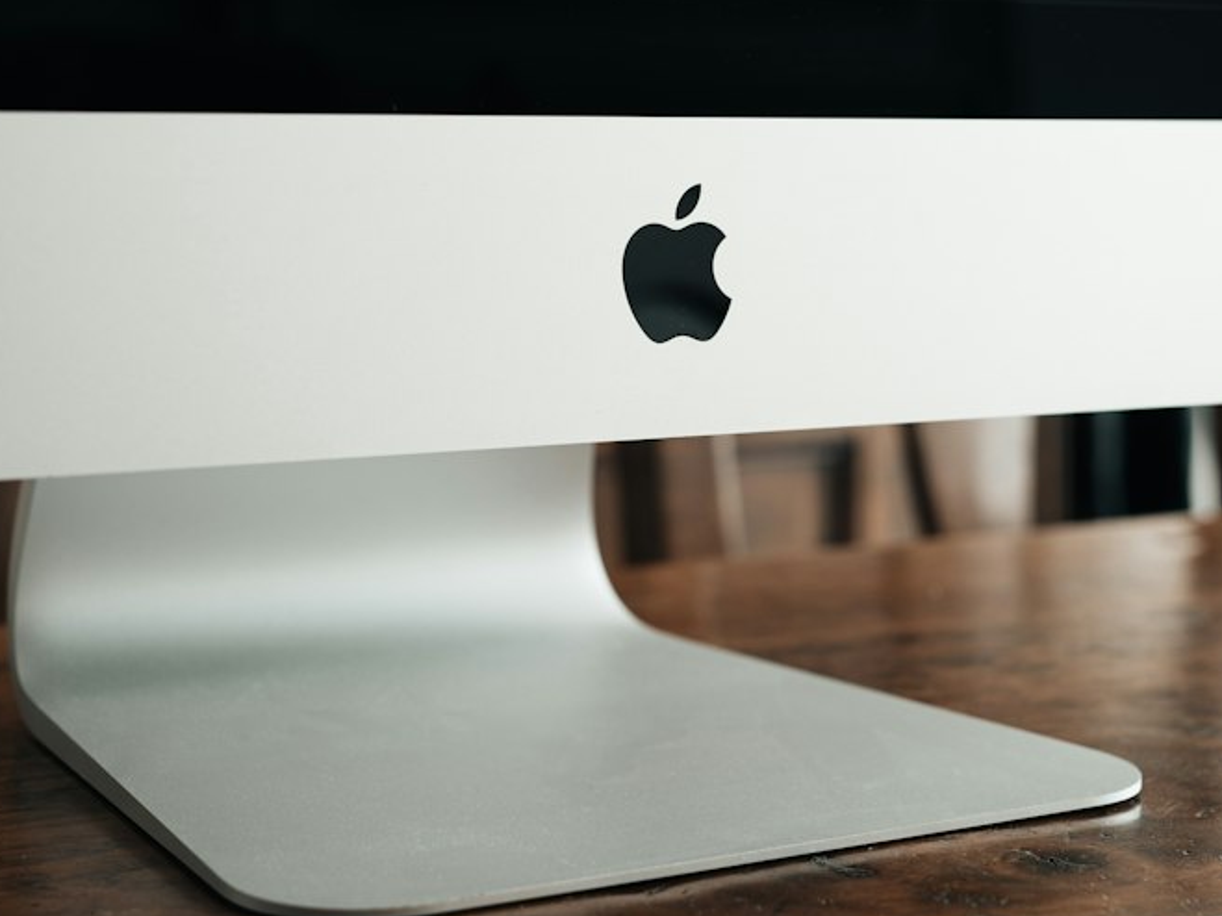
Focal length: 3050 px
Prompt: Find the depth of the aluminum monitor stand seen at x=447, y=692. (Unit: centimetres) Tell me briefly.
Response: The z-distance from the camera to the aluminum monitor stand seen at x=447, y=692 is 59.0cm.

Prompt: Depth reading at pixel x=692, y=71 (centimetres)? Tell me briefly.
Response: Pixel x=692, y=71 appears at a camera distance of 52.8cm.

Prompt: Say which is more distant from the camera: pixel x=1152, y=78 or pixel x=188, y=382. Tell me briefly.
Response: Depth comparison of pixel x=1152, y=78 and pixel x=188, y=382: the farther is pixel x=1152, y=78.

